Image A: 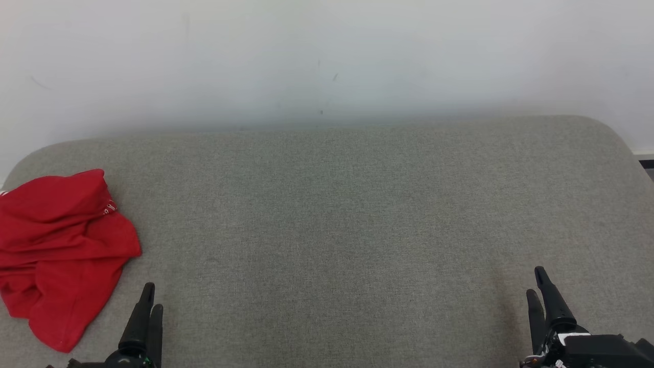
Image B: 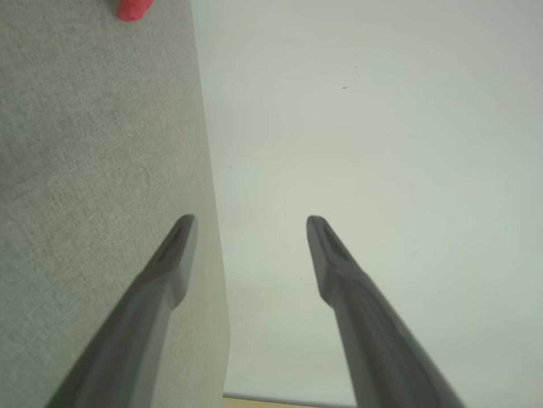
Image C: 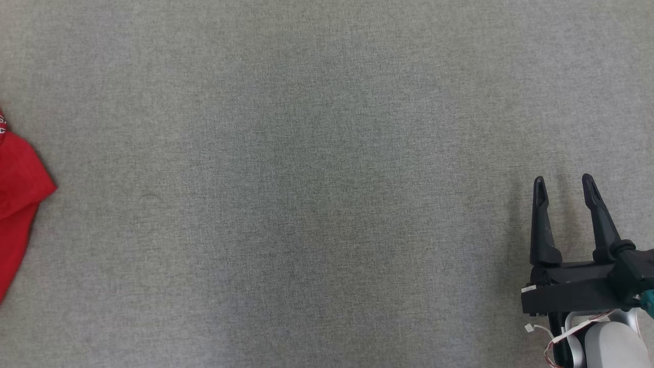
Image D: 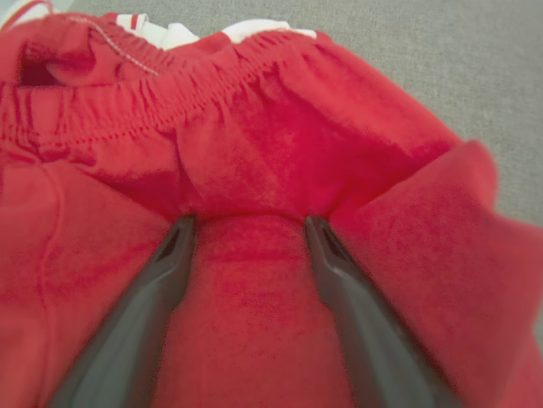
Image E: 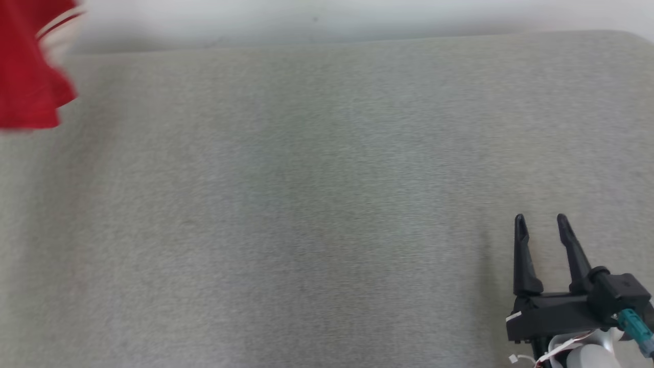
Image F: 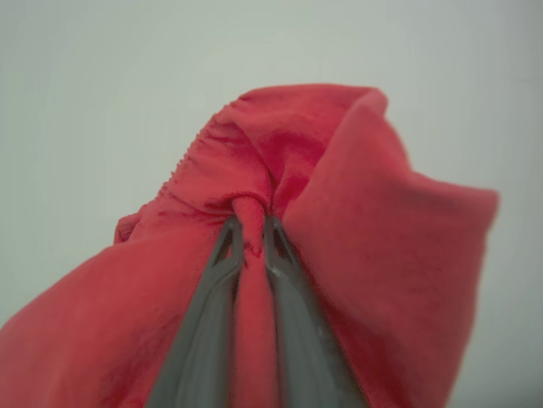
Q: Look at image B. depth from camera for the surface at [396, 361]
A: It's roughly 2.3 inches from the lens.
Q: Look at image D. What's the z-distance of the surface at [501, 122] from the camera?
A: It's 4.9 inches away.
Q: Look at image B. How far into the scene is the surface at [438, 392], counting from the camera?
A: I'd estimate 2.1 inches.
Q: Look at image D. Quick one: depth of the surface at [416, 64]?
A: Looks like 5.2 inches.
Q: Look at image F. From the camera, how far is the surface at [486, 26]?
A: Close to 18.3 inches.
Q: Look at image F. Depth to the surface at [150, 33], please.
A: 15.1 inches, roughly.
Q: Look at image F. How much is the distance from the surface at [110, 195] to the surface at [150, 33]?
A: The distance is about 9.9 inches.
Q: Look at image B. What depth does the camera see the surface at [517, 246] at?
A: 26.2 inches.
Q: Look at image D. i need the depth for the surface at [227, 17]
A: It's roughly 5.4 inches from the lens.
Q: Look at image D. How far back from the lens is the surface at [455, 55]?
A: Roughly 5.4 inches from the viewpoint.
